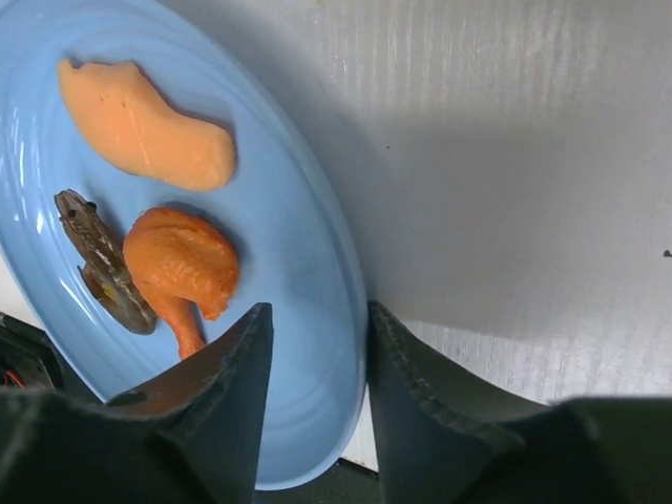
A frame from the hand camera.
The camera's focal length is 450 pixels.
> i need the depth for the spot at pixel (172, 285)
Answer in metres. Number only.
0.162
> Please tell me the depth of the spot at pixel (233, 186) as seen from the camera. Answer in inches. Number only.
6.0
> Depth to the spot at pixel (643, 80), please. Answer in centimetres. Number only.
9.2
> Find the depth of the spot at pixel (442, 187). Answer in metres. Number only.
0.121
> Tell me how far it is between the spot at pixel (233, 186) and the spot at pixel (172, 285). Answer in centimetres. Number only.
4.3
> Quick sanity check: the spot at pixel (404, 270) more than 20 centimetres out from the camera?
no
